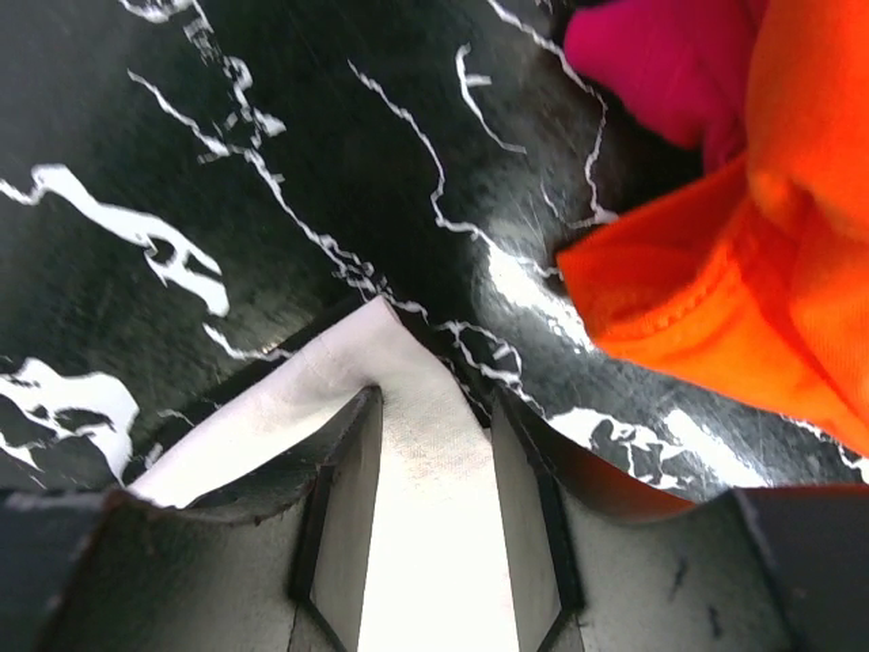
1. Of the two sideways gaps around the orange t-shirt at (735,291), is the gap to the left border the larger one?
Yes.
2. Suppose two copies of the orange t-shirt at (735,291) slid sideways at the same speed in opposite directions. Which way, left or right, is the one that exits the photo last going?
Left.
